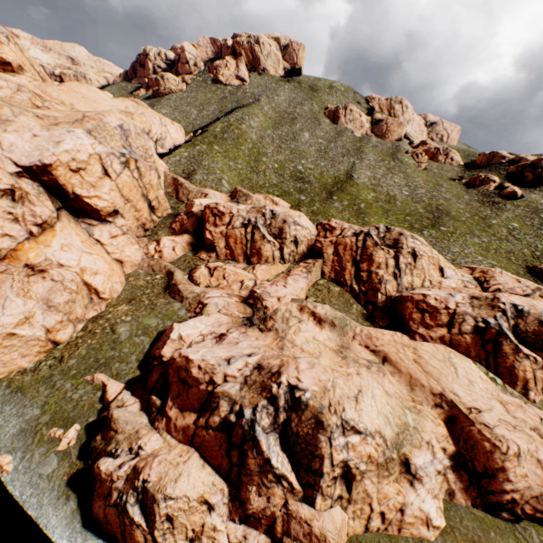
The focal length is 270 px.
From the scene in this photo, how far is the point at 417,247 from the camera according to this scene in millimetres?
36219

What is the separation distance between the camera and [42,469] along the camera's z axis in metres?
19.1

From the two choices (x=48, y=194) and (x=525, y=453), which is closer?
(x=525, y=453)

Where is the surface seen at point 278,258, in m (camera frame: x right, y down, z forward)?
(1.05, -1.91, 39.38)

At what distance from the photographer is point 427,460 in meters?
19.2

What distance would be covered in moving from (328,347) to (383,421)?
27.9ft

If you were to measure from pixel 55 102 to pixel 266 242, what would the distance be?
132ft

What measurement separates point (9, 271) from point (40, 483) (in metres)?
19.9

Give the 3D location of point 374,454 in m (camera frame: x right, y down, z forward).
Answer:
(6.55, 11.62, 17.25)

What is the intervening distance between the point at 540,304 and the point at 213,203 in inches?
1659

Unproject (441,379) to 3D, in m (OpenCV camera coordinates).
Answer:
(15.06, 9.57, 24.03)

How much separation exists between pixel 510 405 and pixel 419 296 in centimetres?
1179

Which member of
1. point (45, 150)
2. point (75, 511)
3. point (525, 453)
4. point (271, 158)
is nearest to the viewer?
point (75, 511)

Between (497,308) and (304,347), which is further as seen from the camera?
(497,308)

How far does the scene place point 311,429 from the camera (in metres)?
17.1

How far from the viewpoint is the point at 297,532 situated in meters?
15.7

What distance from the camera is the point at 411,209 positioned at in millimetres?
55875

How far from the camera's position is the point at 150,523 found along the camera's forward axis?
15.7 m

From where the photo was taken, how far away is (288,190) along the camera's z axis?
58.6 meters

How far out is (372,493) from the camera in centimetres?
1722

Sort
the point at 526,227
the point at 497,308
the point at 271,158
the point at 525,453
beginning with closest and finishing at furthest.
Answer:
the point at 525,453 < the point at 497,308 < the point at 526,227 < the point at 271,158

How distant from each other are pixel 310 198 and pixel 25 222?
4507 centimetres
